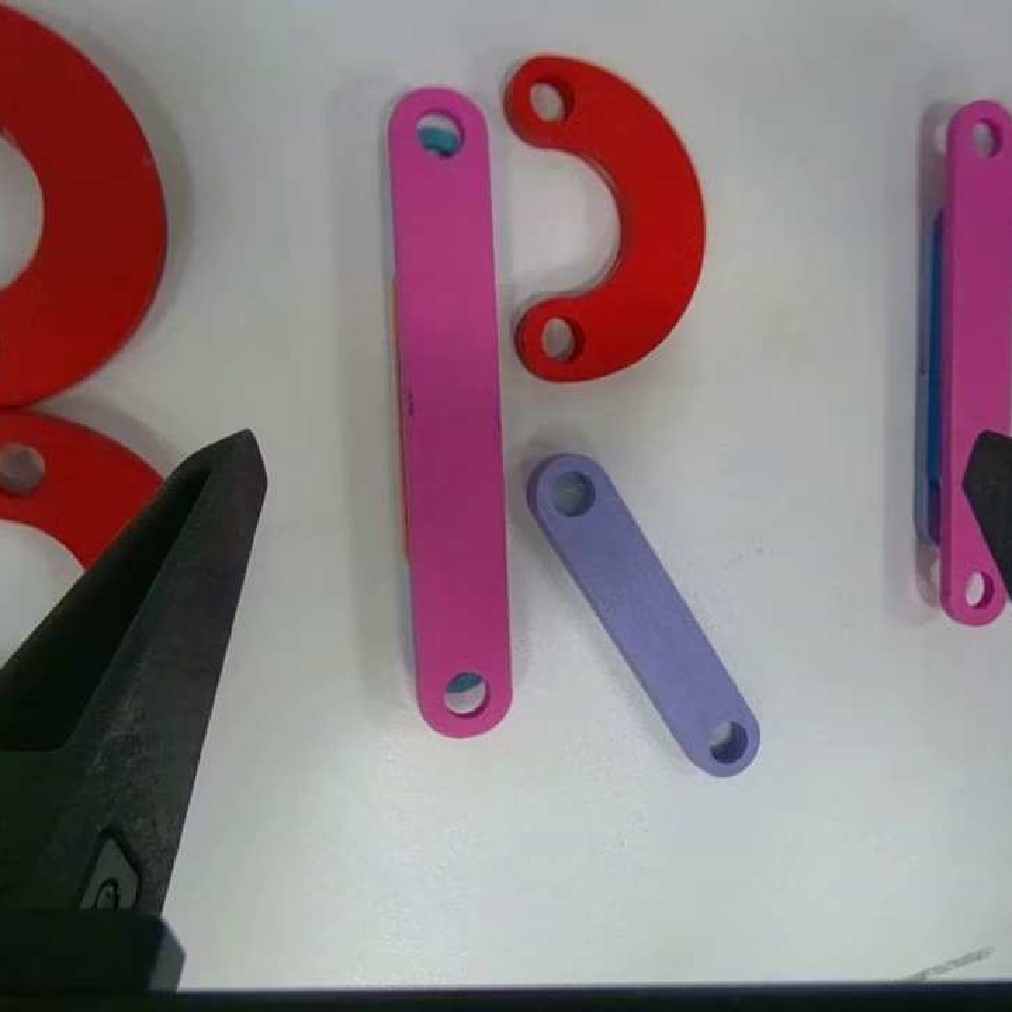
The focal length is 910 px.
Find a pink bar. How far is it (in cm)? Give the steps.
Location: (450, 398)
Endpoints: (437, 88), (464, 736)
Span in pixels = sqrt((464 - 437)^2 + (736 - 88)^2) = 649 px
True span: about 13.0 cm
Distance from the camera = focal length * true span / span in pixels = 910 * 13.0 / 649 = 18.2 cm
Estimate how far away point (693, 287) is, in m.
0.203
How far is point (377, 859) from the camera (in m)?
0.194
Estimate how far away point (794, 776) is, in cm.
22.9
